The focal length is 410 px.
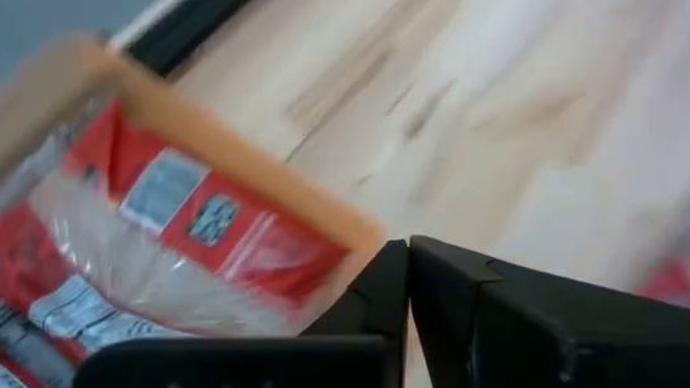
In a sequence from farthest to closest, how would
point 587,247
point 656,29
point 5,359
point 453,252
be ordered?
point 656,29 > point 587,247 > point 5,359 > point 453,252

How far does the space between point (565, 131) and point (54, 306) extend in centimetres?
33.2

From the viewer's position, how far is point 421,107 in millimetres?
292

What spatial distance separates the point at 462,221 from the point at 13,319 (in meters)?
0.248

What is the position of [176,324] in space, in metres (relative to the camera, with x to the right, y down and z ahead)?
(-0.083, 0.064, 0.207)

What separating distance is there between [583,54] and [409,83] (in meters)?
0.149

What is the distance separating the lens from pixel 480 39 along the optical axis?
316 millimetres

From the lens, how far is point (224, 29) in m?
0.304

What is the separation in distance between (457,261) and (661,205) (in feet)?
0.918

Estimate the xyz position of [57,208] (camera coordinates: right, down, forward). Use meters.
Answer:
(-0.151, 0.007, 0.222)

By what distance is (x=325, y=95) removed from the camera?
11.49 inches

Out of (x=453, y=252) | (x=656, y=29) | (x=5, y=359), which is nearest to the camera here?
(x=453, y=252)

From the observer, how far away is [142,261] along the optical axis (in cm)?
21.6

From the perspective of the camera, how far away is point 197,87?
11.28 inches

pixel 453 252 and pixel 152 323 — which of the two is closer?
pixel 453 252

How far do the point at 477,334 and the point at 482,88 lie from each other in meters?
0.273

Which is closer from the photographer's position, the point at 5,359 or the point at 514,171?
the point at 5,359

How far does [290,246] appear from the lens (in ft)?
0.703

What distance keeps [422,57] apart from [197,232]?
0.675ft

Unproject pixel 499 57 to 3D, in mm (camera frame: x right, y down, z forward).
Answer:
(121, -108, 311)

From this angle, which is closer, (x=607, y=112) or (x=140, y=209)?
(x=140, y=209)

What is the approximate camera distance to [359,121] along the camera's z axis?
0.939ft

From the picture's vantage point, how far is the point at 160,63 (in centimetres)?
27.5
